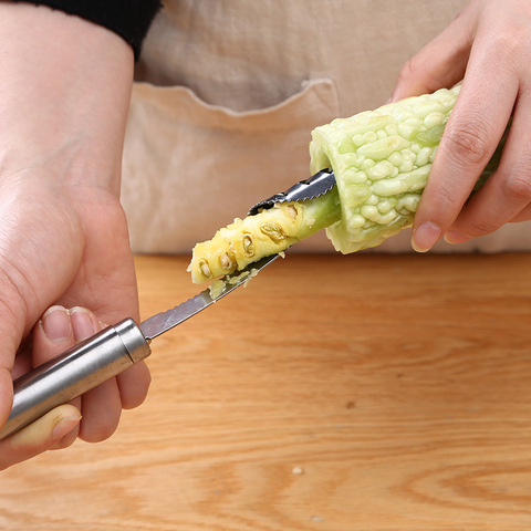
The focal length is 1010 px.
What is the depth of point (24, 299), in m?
0.367
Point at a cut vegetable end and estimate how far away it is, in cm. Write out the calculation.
Location: (261, 236)
Edge pixels: (188, 270), (337, 201)
Size in the image = √((337 - 188)² + (270 - 201)²) = 164 px
Physical size ≈ 5.8 cm
Distance = focal length × physical size / size in the image = 1010 × 5.8 / 164 = 35.7 cm
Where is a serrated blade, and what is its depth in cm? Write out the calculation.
Location: (199, 301)
Edge pixels: (143, 333), (279, 254)
Size in the image = √((279 - 143)² + (333 - 254)²) = 157 px
Physical size ≈ 5.6 cm
Distance = focal length × physical size / size in the image = 1010 × 5.6 / 157 = 36.0 cm
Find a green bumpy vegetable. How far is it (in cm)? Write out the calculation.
Location: (358, 195)
Edge pixels: (195, 281), (458, 93)
Size in the image = √((458 - 195)² + (281 - 93)²) = 323 px
Physical size ≈ 11.5 cm
Distance = focal length × physical size / size in the image = 1010 × 11.5 / 323 = 36.0 cm
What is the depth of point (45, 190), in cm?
39.8
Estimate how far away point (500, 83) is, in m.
0.357
